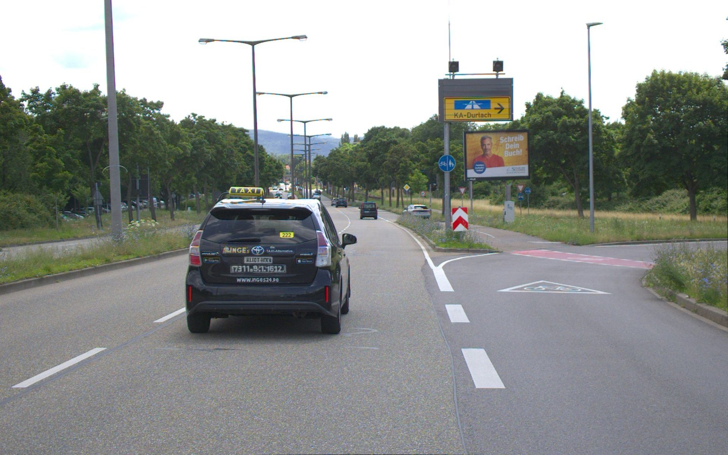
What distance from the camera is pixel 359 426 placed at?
28.5 ft

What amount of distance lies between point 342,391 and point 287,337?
3871 mm

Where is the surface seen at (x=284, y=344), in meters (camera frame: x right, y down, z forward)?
(-0.81, 1.27, 13.72)

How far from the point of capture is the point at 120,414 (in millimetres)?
9040

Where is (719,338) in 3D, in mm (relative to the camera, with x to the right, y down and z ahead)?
(4020, 1294, 14584)

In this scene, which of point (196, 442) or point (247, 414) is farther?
point (247, 414)

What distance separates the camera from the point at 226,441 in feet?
26.7

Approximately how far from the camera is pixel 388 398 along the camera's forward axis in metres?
9.82

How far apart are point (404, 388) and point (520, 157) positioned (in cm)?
6397

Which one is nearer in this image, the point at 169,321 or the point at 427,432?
the point at 427,432

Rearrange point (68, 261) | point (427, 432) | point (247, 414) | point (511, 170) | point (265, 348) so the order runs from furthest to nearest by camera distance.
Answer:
point (511, 170), point (68, 261), point (265, 348), point (247, 414), point (427, 432)

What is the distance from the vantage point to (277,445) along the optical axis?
312 inches

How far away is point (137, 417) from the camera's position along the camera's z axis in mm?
8950

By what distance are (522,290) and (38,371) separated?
12453 millimetres

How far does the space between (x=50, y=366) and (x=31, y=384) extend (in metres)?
1.24

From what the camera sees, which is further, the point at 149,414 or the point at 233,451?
the point at 149,414

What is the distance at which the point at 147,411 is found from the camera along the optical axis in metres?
9.20

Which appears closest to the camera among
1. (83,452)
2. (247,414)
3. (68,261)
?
(83,452)

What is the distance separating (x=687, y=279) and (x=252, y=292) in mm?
10011

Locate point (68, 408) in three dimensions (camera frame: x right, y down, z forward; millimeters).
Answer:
(-2071, 1306, 9180)

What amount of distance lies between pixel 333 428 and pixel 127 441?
136 centimetres

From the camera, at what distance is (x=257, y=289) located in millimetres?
13506

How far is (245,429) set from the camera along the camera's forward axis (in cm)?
849
